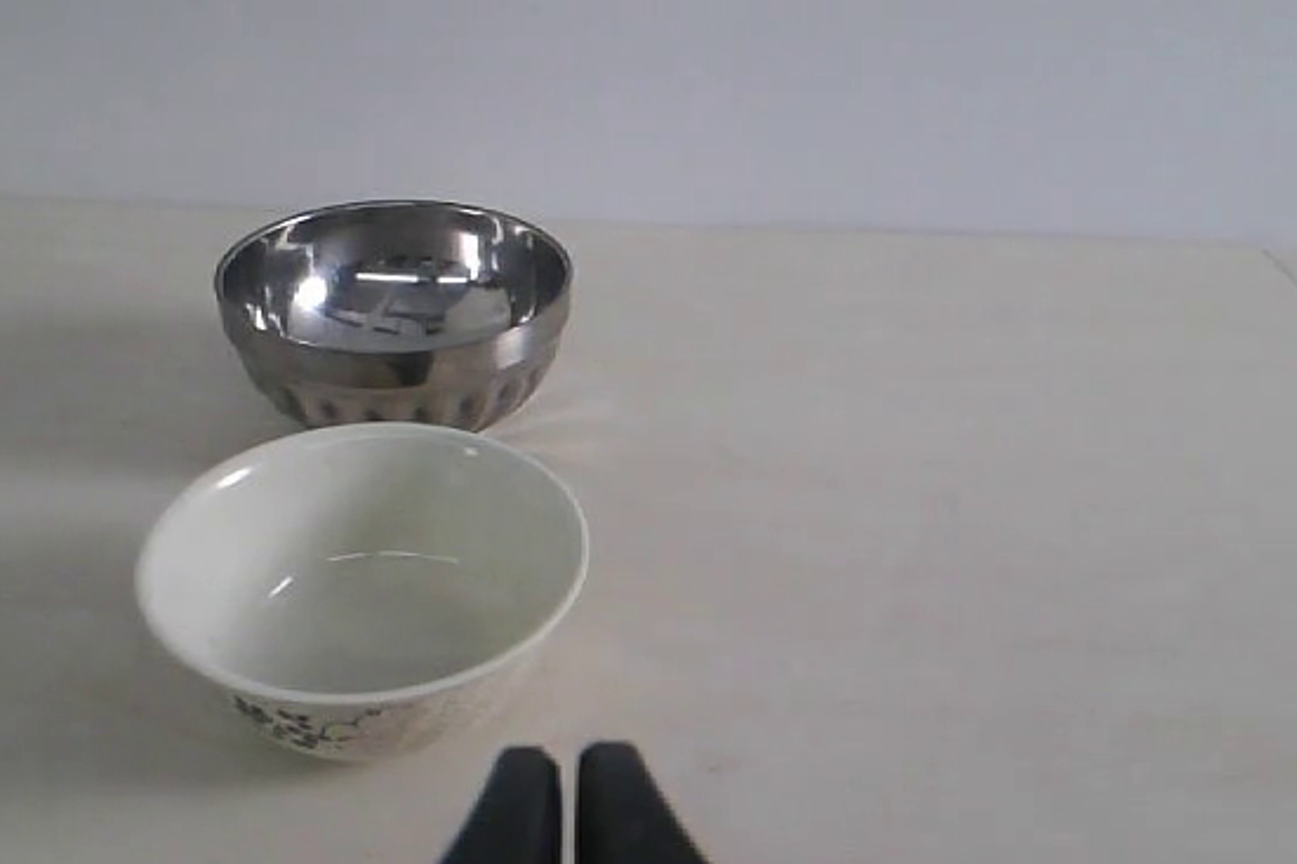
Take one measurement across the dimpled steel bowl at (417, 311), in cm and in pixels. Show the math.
True size ~ 12.7 cm
Edge pixels: (219, 308), (565, 318)
Size in the image = sqrt((565 - 219)**2 + (318 - 308)**2) = 346 px
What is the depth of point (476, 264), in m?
0.492
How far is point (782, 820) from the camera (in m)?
0.330
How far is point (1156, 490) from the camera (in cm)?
46.7
